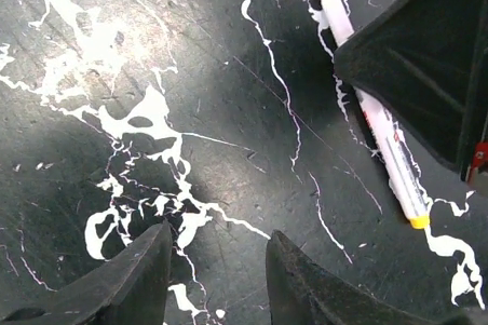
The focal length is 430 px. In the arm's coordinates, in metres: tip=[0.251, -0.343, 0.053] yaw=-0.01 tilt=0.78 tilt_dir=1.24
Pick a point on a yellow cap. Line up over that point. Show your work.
Yellow cap: pixel (421, 221)
Spot straight below the gripper: (190, 215)
Error right in the picture ~ 0.119 m
Error up in the picture ~ -0.009 m
Picture right, in the arm's axes = (cos(yaw), sin(yaw)) = (cos(-0.01), sin(-0.01)) = (1.000, -0.010)
Picture up, in the arm's axes = (-sin(yaw), cos(yaw)) = (0.010, 1.000)
Move = error right * picture right + error up * picture up = 0.119 * (1.000, -0.010) + (-0.009) * (0.010, 1.000) = (0.119, -0.010) m
Target = tip + move = (0.251, -0.343) + (0.119, -0.010) = (0.370, -0.353) m
Length of the move = sqrt(0.119**2 + (-0.010)**2) = 0.119 m
Lined up already (within 0.02 m)? 0.119 >= 0.02, so no
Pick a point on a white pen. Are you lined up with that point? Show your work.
White pen: pixel (405, 187)
Spot straight below the gripper: (190, 215)
Error right in the picture ~ 0.107 m
Error up in the picture ~ 0.009 m
Picture right, in the arm's axes = (cos(yaw), sin(yaw)) = (cos(-0.01), sin(-0.01)) = (1.000, -0.010)
Picture up, in the arm's axes = (-sin(yaw), cos(yaw)) = (0.010, 1.000)
Move = error right * picture right + error up * picture up = 0.107 * (1.000, -0.010) + 0.009 * (0.010, 1.000) = (0.107, 0.008) m
Target = tip + move = (0.251, -0.343) + (0.107, 0.008) = (0.358, -0.335) m
Length of the move = sqrt(0.107**2 + 0.008**2) = 0.107 m
Lined up (within 0.02 m)? 0.107 >= 0.02, so no
